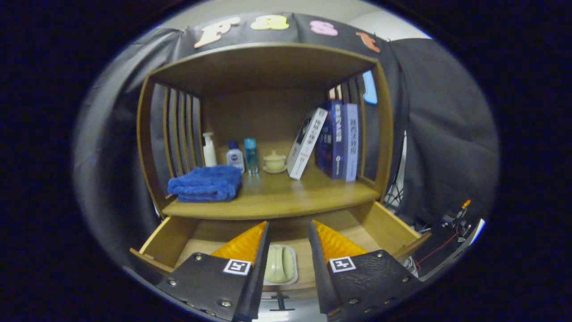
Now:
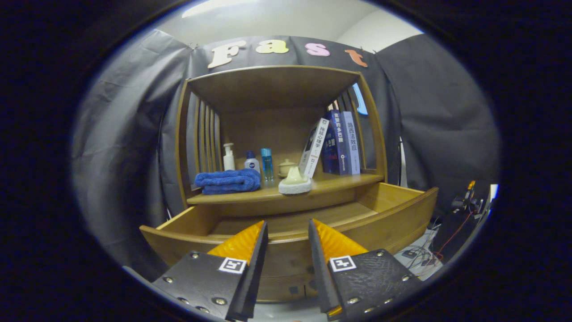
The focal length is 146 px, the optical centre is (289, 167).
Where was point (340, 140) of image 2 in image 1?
[338, 139]
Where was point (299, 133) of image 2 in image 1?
[291, 118]
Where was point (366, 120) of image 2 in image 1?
[373, 109]
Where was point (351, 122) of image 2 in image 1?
[355, 118]
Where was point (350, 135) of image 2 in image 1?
[351, 135]
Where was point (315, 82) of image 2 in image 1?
[316, 64]
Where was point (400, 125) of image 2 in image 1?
[407, 118]
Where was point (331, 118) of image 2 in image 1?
[331, 110]
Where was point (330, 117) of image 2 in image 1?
[329, 109]
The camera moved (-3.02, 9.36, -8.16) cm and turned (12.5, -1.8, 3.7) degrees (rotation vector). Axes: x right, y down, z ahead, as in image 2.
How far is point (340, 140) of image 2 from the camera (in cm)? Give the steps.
Match in image 1: (338, 139)
Lens distortion: too large to triangulate
Depth ~ 48.9 cm
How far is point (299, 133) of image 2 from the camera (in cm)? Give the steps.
Match in image 1: (291, 118)
Lens distortion: too large to triangulate
Depth ~ 68.5 cm
